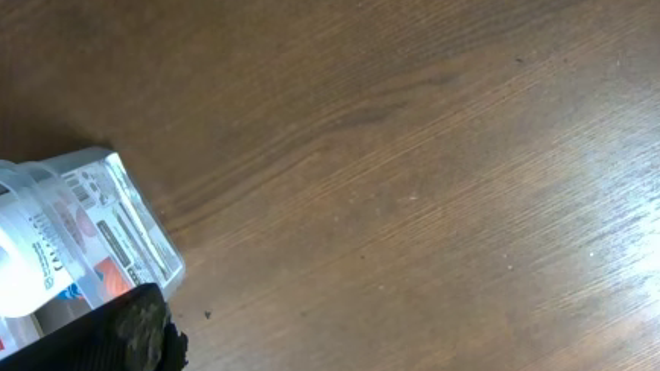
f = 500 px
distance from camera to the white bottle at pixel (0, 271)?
~9.6 inches

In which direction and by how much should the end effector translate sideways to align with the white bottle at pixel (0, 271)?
left 7.9 inches

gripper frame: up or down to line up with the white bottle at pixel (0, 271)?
down

